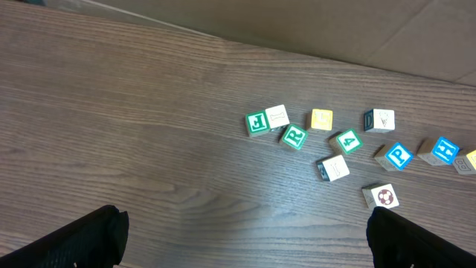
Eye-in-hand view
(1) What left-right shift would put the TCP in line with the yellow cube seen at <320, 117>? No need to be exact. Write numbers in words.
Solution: right by twelve centimetres
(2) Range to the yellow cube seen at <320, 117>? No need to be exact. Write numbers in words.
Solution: thirty-six centimetres
